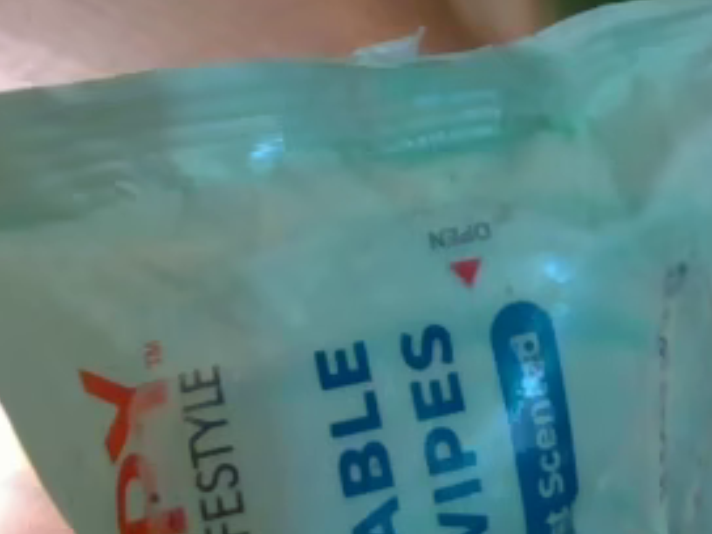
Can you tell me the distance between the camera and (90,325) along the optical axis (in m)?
0.067

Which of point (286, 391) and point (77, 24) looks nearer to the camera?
point (286, 391)

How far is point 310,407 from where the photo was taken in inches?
2.53

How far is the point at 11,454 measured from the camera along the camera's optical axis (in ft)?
0.728

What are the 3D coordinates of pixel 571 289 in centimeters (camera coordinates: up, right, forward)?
(-0.2, 1.8, 6.8)

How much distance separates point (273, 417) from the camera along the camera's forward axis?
0.064 metres

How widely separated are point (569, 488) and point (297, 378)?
0.023 metres

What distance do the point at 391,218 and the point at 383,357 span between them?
0.011 metres

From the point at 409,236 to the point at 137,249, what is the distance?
0.021m

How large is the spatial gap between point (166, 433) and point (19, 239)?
0.064 feet

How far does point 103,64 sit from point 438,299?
0.440ft

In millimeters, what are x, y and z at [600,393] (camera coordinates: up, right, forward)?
(-10, 20, 68)

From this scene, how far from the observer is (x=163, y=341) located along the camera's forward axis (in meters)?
0.066

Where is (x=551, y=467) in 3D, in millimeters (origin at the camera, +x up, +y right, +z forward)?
(-16, 15, 66)

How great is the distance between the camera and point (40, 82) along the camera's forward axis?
0.180 metres

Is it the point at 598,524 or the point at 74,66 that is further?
the point at 74,66

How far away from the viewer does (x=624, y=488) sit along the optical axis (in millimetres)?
68

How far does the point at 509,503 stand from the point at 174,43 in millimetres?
139

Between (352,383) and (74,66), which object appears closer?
(352,383)

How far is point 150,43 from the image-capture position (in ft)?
0.585

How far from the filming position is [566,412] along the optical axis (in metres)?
0.066
